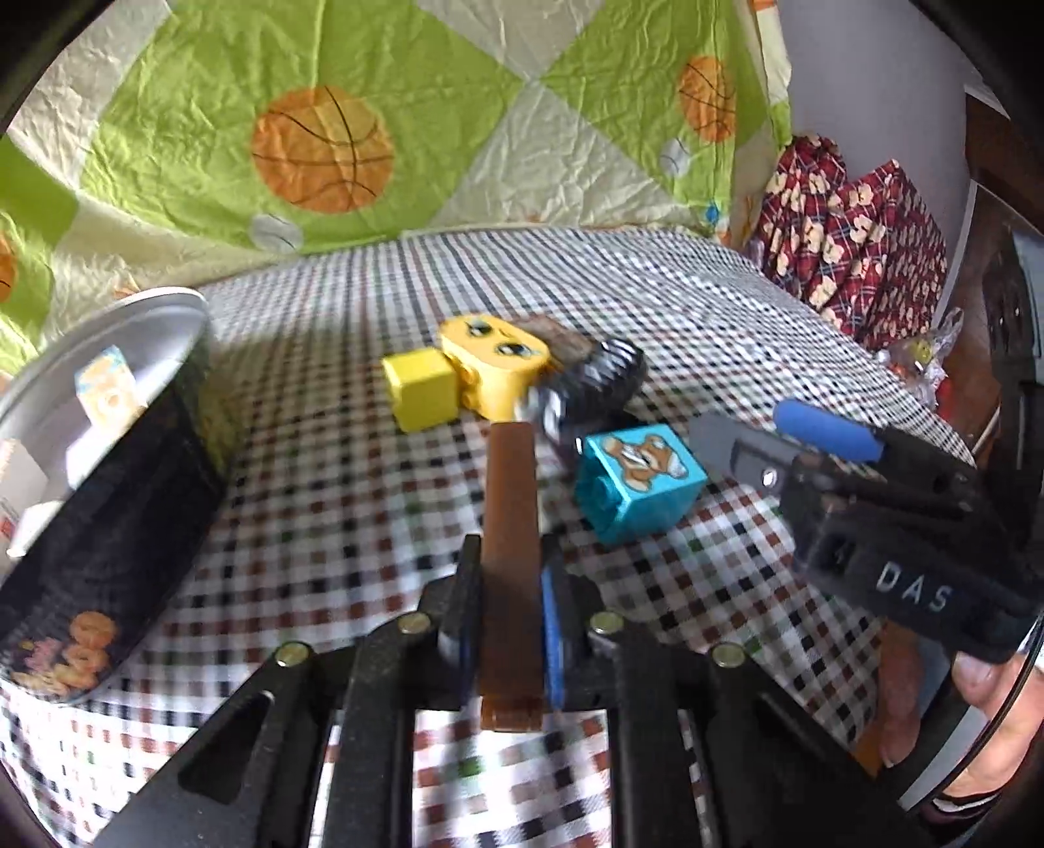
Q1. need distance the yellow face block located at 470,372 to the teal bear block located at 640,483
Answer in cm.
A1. Around 9.4 cm

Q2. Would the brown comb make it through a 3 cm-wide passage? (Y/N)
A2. Y

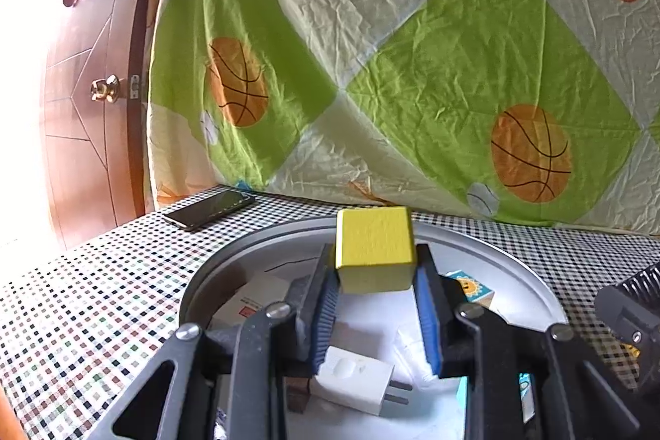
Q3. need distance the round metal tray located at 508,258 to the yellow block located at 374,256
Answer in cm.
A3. Around 19.5 cm

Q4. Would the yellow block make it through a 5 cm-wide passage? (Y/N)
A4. Y

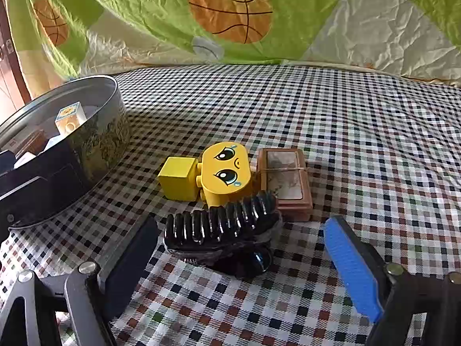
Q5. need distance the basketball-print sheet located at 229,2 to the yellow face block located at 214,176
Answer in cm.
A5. Around 34.6 cm

